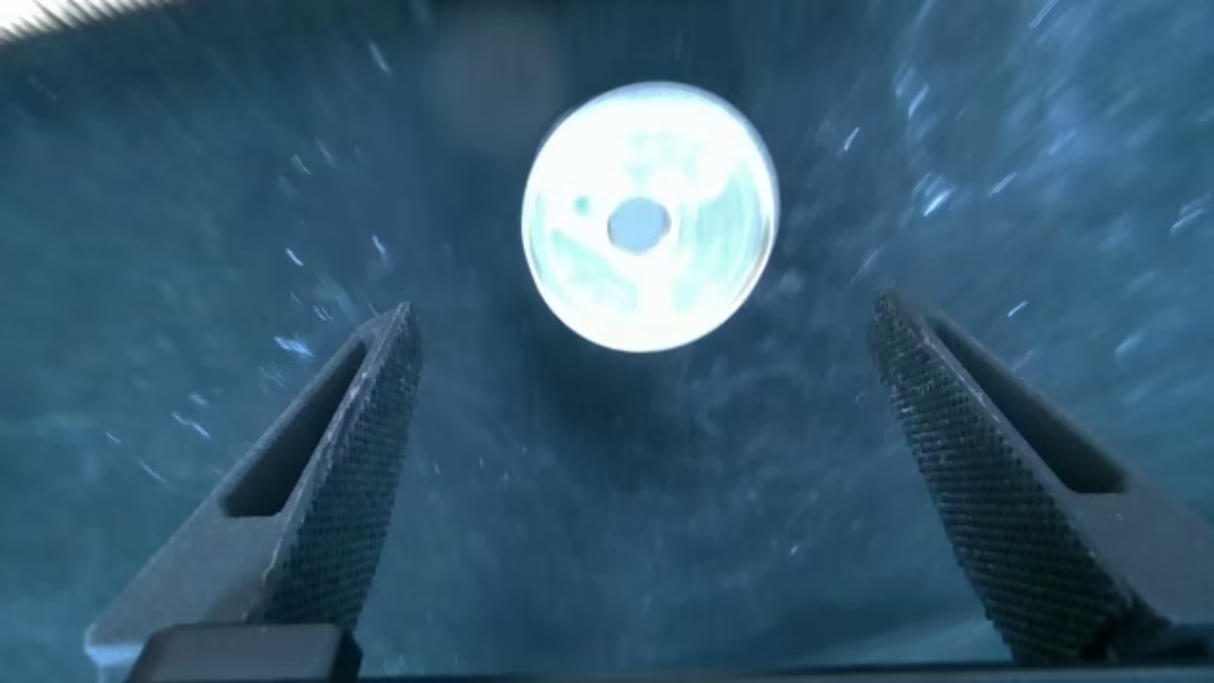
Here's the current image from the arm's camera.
The physical width of the tin comes out to 6.6 cm.
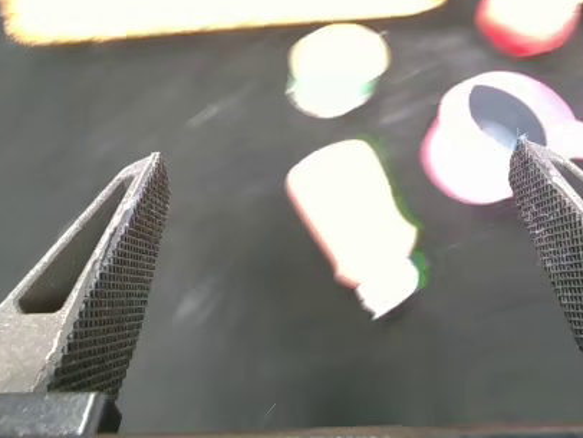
The physical width of the pink bottle comes out to 6.0 cm.
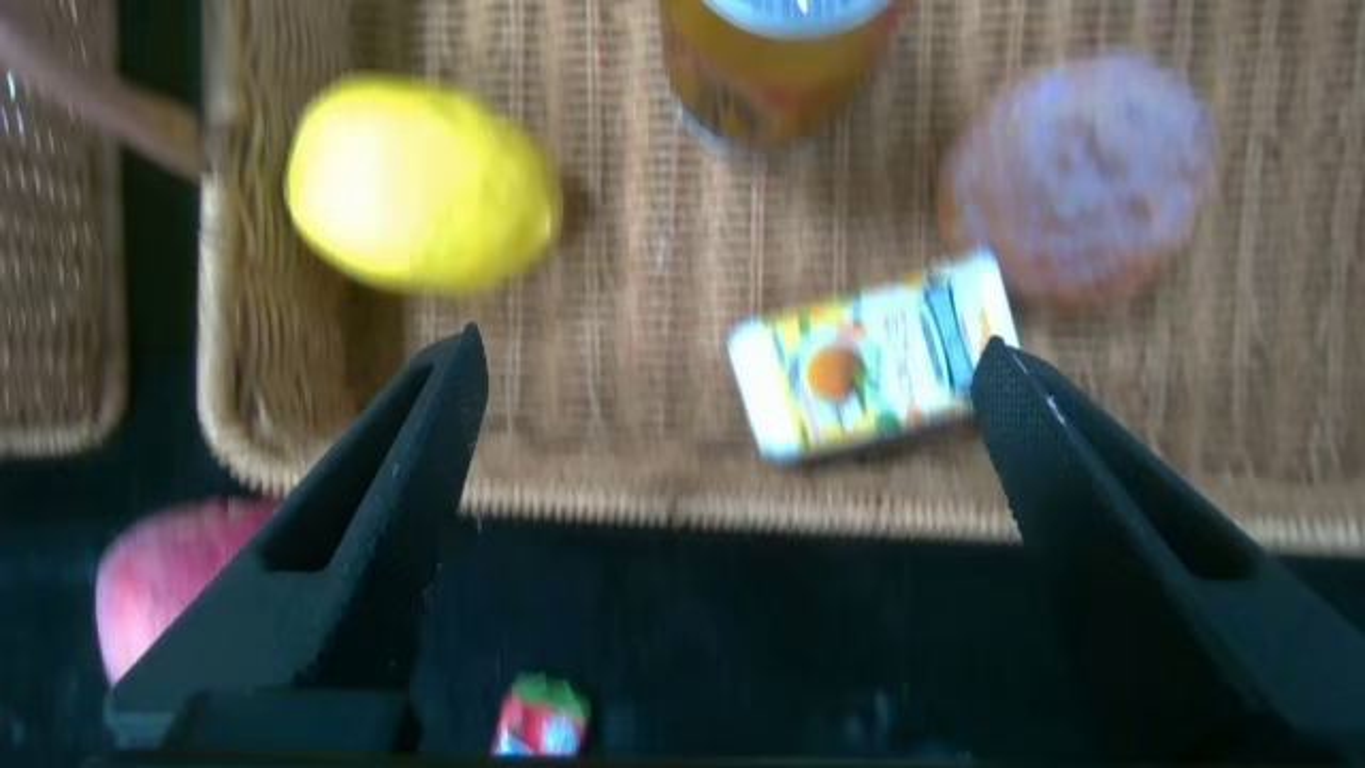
The physical width of the pinkish bun comes out to 6.4 cm.
